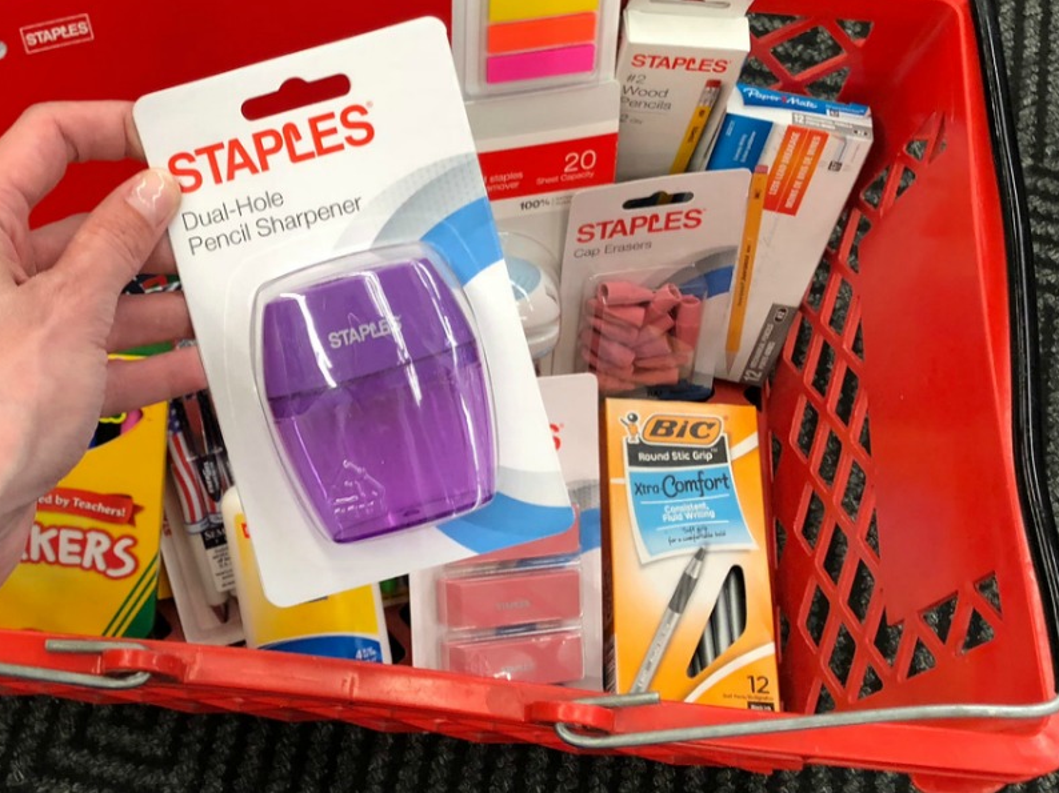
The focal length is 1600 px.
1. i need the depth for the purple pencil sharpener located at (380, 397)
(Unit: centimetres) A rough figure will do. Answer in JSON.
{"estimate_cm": 45}
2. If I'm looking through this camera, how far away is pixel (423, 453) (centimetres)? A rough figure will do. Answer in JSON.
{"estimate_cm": 45}
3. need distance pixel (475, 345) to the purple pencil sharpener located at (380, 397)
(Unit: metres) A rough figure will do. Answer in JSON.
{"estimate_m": 0.03}
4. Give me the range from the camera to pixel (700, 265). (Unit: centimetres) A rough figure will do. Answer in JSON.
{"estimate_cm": 54}
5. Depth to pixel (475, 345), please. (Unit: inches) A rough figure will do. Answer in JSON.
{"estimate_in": 17}
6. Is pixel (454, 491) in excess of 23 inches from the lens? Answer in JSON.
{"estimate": false}
